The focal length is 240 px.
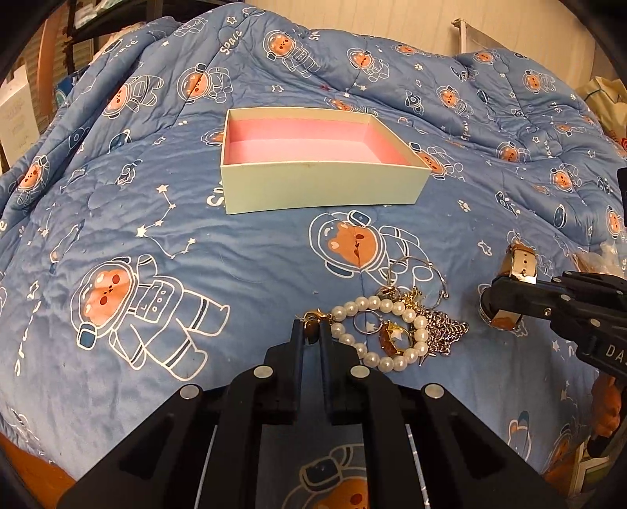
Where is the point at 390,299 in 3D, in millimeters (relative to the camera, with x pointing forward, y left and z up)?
(163, -55, -25)

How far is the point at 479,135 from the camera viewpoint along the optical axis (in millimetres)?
425

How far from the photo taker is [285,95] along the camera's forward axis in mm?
383

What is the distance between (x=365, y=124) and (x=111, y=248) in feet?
1.115

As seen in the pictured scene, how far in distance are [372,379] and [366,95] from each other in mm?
564

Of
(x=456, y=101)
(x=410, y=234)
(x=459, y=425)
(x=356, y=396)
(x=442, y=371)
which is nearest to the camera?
(x=459, y=425)

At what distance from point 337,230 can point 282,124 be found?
180mm

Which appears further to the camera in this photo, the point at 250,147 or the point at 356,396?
the point at 250,147

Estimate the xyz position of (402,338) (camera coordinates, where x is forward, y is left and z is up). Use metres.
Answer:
(0.145, -0.059, -0.049)

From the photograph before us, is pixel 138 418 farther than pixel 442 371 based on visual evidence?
No

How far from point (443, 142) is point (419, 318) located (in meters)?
0.364

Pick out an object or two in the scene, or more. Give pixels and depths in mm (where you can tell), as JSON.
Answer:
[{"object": "bag", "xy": [604, 98]}, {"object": "pearl bracelet", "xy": [386, 335]}, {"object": "silver chain", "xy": [447, 333]}, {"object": "pale green box", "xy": [321, 186], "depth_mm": 197}, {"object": "quilt", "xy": [157, 243], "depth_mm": 163}]

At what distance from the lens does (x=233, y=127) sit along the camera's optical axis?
25.8 centimetres

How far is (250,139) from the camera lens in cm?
27.9

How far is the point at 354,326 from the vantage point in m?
0.147

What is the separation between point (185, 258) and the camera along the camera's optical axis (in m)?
0.158

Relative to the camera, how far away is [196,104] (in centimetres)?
31.0

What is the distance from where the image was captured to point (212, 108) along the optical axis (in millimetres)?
326
